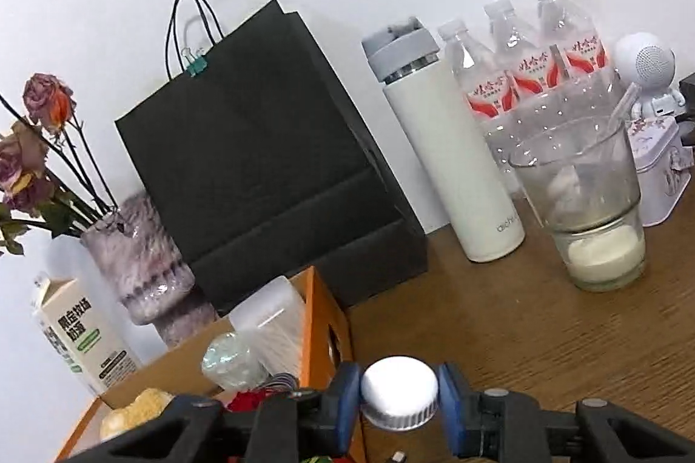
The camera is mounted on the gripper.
Of the two, the milk carton and the white bottle cap, the farther is the milk carton.
Looking at the white thermos and the black paper bag, the camera sits closer to the white thermos.
The breadth of the white thermos is about 62 millimetres.
